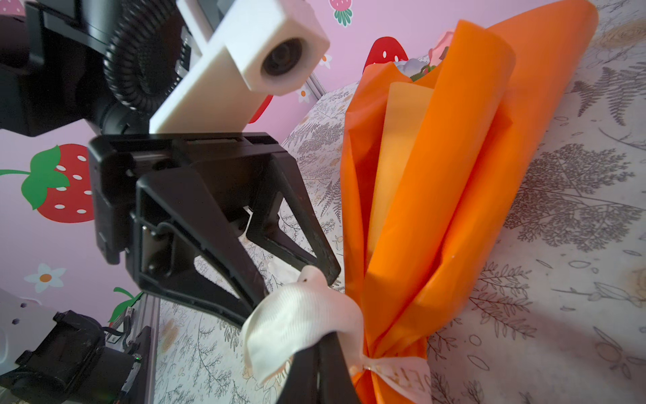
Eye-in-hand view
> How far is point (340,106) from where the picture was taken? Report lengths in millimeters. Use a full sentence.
The camera is separated from point (340,106) by 585 mm.
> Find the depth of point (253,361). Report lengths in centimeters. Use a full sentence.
The camera sees point (253,361) at a depth of 8.2 cm.
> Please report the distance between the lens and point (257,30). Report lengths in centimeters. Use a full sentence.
Relative to the camera, point (257,30) sits at a depth of 8.1 cm.
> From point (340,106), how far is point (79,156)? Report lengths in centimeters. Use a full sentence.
The straight-line distance between point (340,106) and point (79,156) is 62.3 cm.
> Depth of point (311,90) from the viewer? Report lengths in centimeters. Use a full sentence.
Along the camera's viewing axis, point (311,90) is 80.8 cm out.
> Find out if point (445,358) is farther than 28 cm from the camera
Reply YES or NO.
NO
